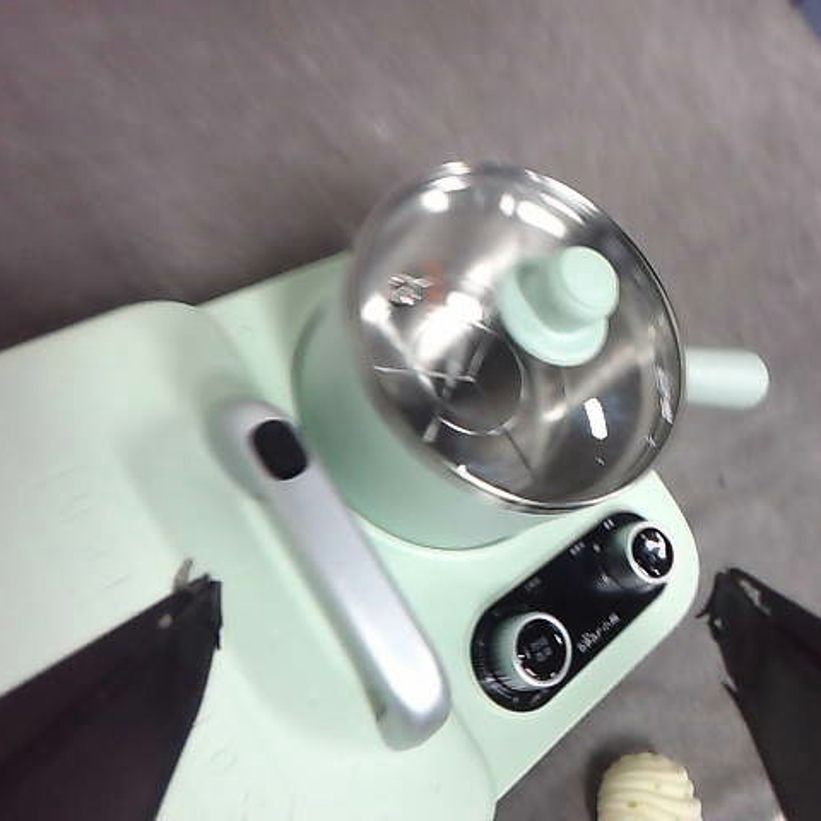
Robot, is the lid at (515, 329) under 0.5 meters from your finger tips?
yes
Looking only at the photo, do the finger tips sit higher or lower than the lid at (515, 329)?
lower
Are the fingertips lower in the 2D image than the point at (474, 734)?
no
